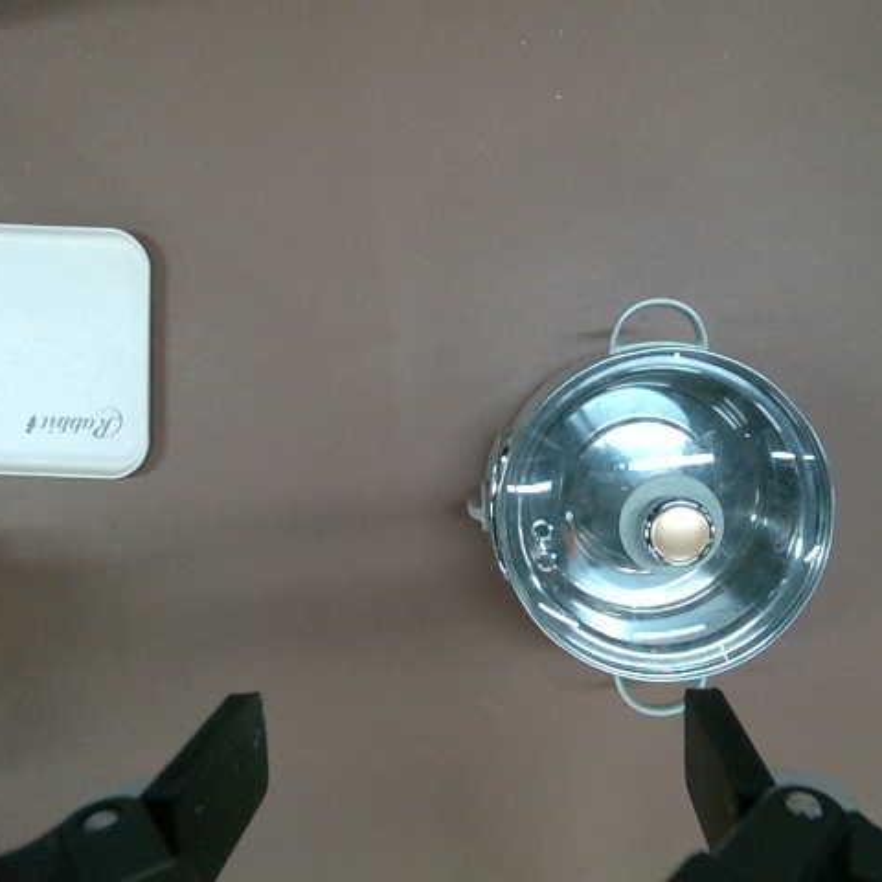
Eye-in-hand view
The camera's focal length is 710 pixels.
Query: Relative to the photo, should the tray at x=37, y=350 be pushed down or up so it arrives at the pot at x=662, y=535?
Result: down
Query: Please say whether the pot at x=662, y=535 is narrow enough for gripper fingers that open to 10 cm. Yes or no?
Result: no
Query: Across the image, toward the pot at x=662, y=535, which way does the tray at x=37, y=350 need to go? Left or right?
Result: right
